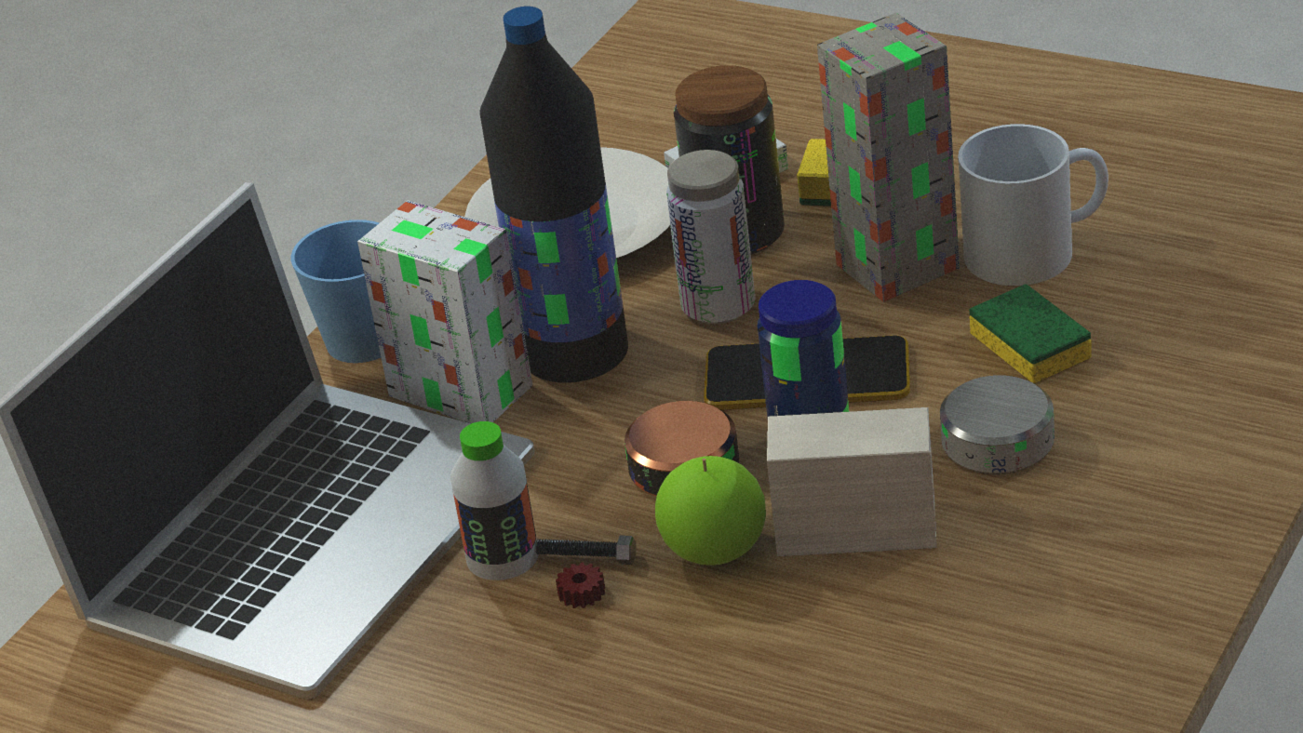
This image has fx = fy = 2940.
the jar at (710, 236) camera range: 8 ft
the cup at (338, 288) vs pixel (1150, 731) closest: Pixel (1150, 731)
pixel (1003, 569) range from camera: 7 ft
measured depth of pixel (102, 639): 7 ft
distance camera to the mug at (1021, 203): 8 ft
pixel (262, 618) depth from viewpoint: 7 ft
lens-to-pixel (355, 379) distance: 8 ft
